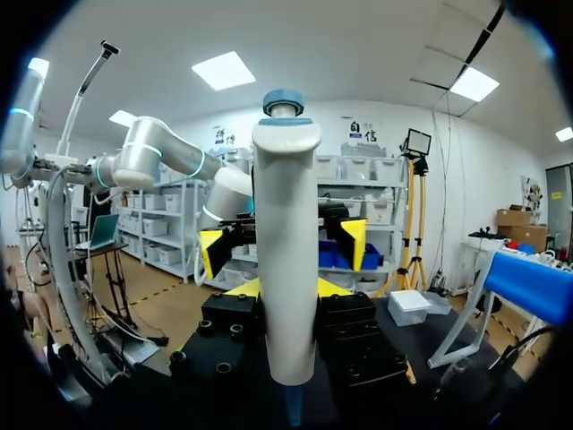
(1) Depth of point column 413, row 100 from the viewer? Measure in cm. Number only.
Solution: 188.6
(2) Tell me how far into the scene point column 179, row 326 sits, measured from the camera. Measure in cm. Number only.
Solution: 123.5
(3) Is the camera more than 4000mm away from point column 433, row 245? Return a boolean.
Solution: False
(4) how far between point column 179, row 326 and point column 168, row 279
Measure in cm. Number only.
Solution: 115.3
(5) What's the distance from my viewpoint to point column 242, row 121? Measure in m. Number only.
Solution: 2.584
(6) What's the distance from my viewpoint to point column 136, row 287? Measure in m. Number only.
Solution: 1.669
